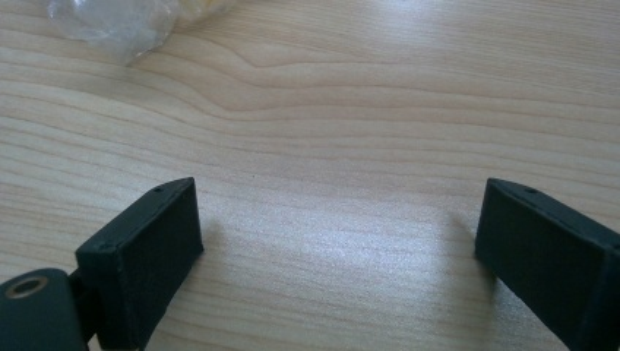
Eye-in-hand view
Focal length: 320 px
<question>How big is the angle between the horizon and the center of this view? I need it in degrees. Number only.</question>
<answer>63</answer>
